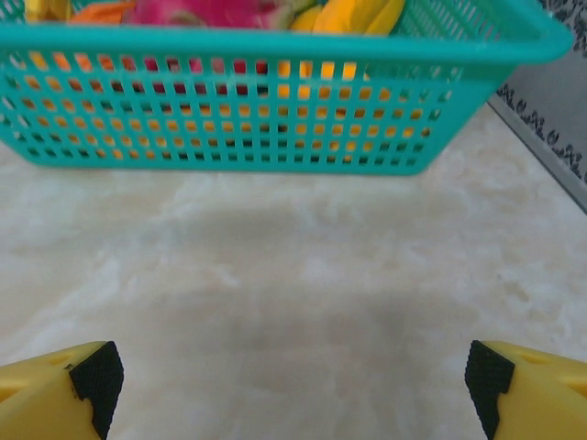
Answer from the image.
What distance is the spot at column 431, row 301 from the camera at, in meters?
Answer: 0.191 m
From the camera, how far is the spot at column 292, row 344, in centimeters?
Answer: 17.3 cm
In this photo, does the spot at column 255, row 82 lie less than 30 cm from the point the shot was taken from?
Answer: Yes
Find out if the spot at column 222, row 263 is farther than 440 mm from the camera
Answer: No
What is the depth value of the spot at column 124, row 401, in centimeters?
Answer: 15.3 cm
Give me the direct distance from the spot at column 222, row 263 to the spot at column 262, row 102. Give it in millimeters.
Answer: 90 mm
